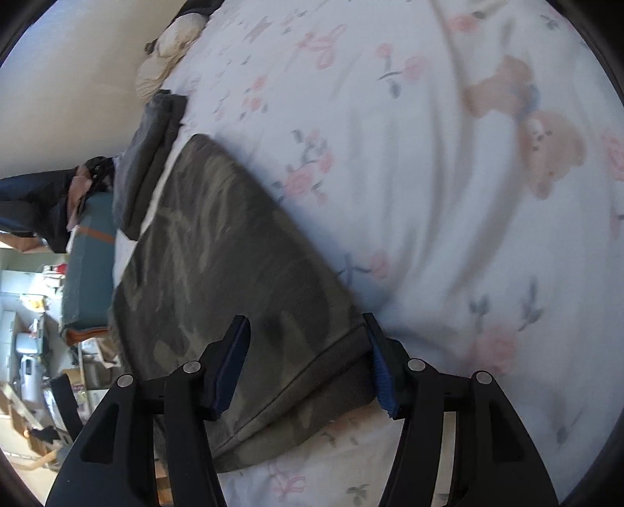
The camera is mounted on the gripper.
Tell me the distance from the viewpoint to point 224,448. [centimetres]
12.9
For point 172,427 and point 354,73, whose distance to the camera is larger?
point 354,73
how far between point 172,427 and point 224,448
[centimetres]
12.6
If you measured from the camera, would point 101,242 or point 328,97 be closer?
point 328,97
